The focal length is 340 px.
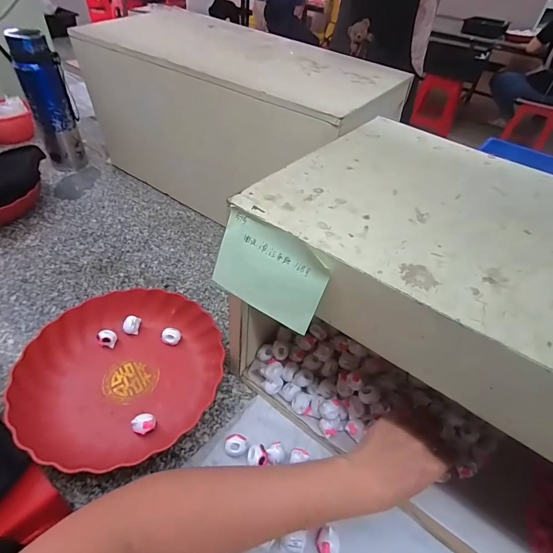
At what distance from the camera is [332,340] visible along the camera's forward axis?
1.468ft

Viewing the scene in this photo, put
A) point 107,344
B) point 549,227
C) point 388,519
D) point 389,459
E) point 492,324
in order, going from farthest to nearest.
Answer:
point 107,344 > point 388,519 > point 389,459 > point 549,227 > point 492,324

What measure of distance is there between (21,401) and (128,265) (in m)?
0.28

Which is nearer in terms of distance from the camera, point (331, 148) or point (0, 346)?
point (331, 148)

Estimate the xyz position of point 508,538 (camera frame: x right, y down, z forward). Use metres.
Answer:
(0.246, 0.277, 0.358)

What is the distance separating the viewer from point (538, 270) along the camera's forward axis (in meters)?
0.24

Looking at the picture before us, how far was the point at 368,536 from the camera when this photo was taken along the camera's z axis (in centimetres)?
35.5

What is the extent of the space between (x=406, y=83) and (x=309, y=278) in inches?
20.74

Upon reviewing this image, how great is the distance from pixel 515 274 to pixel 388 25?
42.48 inches

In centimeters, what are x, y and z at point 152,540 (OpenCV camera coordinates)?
(-9.2, 19.6, 25.1)

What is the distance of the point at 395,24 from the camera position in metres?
0.99

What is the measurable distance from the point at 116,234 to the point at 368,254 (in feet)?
1.95

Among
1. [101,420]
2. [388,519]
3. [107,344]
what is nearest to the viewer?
[388,519]

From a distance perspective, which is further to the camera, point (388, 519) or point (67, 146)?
point (67, 146)

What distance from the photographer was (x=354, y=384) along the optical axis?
39.7 centimetres

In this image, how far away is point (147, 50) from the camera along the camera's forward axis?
2.002ft

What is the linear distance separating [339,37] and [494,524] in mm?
1321

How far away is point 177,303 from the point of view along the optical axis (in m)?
0.52

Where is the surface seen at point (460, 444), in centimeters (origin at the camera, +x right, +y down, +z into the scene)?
(21.7, 19.7, 39.7)

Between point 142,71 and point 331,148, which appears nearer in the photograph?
point 331,148

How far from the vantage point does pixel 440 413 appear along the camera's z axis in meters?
0.40

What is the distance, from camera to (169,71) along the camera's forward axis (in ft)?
1.92

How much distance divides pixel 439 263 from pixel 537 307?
6.2 centimetres
